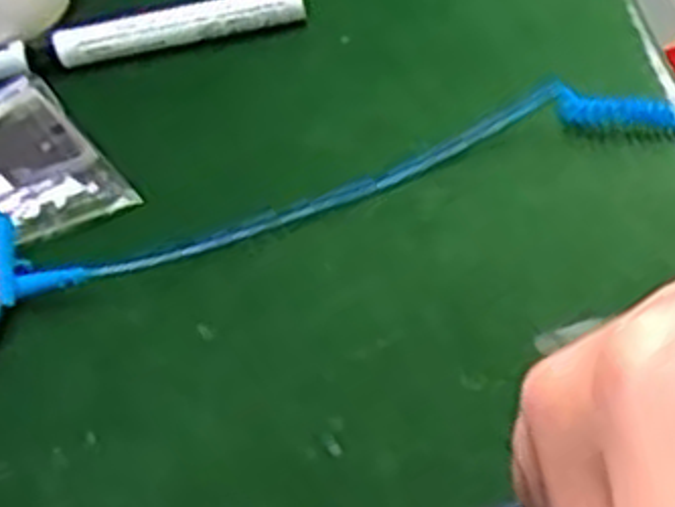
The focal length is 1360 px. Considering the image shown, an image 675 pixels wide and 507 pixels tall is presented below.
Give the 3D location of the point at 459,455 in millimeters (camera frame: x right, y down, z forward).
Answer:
(37, 61, 412)

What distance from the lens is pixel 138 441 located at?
1.375 feet

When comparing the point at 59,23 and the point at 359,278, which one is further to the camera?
the point at 59,23

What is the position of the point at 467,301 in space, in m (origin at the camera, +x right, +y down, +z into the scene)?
(0.042, 0.015, 0.441)

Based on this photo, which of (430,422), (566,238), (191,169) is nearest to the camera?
(430,422)

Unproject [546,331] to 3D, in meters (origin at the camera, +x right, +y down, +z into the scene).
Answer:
(0.066, 0.025, 0.426)

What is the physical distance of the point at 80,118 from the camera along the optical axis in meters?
0.546

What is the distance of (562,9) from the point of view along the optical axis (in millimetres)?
555

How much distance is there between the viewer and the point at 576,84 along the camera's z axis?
1.757 feet

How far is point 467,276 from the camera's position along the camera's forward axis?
1.475 ft

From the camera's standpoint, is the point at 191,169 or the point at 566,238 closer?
the point at 566,238

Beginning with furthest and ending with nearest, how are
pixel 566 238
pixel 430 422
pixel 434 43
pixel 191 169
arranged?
pixel 434 43
pixel 191 169
pixel 566 238
pixel 430 422

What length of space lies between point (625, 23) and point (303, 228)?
0.544ft

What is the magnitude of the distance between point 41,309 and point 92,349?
2.6 centimetres

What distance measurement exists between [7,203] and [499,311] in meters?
0.184

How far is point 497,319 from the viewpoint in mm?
435

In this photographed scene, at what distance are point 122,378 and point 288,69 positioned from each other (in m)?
0.174

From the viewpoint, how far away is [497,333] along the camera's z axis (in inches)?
16.93

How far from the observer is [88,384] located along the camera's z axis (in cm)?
44.1

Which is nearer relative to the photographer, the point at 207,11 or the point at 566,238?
the point at 566,238

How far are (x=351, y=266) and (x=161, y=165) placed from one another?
96 mm

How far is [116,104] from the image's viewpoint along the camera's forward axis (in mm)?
556

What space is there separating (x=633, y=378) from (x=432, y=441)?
251mm
